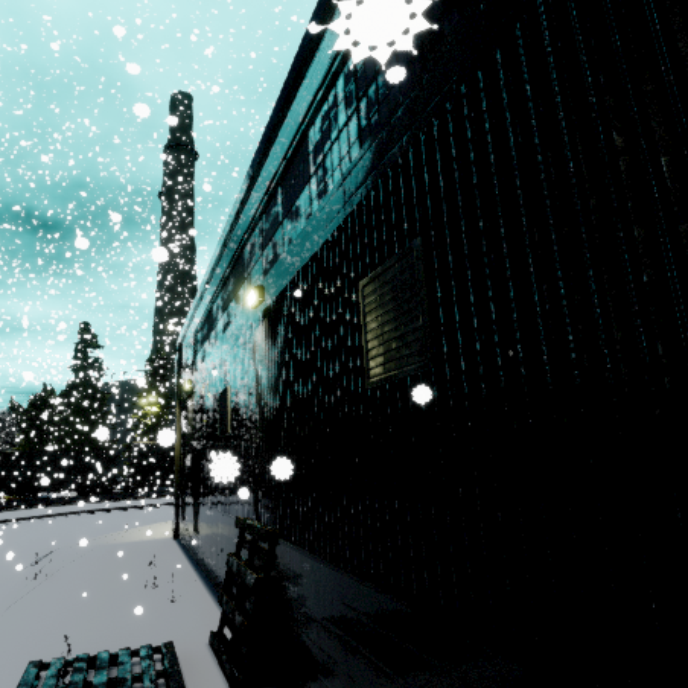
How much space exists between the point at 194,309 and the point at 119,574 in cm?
806

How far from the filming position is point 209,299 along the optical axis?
525 inches

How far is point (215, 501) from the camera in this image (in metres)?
11.2

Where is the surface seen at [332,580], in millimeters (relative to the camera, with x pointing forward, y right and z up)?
(4992, -146, -2415)

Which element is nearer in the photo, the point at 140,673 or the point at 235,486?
the point at 140,673

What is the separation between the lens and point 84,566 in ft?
43.4

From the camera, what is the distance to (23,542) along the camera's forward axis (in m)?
19.4

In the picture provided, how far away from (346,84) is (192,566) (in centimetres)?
1262

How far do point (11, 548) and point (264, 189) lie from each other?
18.8 meters

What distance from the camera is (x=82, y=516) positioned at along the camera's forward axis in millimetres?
29393

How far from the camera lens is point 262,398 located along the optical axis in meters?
7.74

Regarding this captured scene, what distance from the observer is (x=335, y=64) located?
563 cm

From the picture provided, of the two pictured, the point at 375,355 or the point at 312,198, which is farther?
the point at 312,198

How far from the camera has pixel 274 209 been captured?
8065mm

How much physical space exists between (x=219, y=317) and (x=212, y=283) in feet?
3.59

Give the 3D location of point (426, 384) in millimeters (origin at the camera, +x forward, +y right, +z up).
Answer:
(3636, 577, -288)

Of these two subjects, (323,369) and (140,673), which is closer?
(323,369)

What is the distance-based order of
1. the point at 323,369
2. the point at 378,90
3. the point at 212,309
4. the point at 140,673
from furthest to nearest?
the point at 212,309
the point at 140,673
the point at 323,369
the point at 378,90

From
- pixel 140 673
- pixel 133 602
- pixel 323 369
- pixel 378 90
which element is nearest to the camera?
pixel 378 90

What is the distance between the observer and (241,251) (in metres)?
10.2

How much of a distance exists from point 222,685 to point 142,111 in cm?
669

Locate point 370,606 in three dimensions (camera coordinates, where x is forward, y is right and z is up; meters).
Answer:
(4.25, 0.20, -2.26)

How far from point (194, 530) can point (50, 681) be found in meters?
9.10
